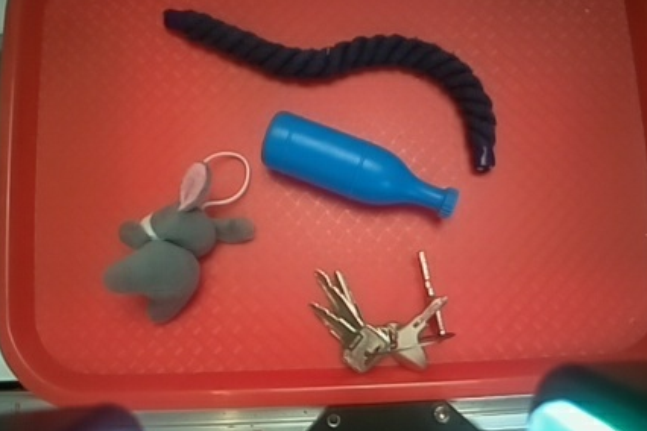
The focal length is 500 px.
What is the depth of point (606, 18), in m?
0.310
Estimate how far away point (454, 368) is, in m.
0.286
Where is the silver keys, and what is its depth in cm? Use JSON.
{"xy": [363, 348], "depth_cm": 28.1}
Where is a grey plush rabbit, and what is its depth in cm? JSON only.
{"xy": [166, 261], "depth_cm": 27.2}
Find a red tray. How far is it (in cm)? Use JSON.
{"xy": [347, 103], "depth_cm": 30.3}
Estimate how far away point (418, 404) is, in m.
0.274
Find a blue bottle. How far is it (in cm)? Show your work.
Location: (356, 166)
Opposite edges: (264, 136), (455, 206)
Apparent span = √((455 − 264)² + (206 − 136)²) = 203 px
True span ≈ 11.1 cm
Distance from the camera = focal length × true span / apparent span = 500 × 11.1 / 203 = 27.3 cm
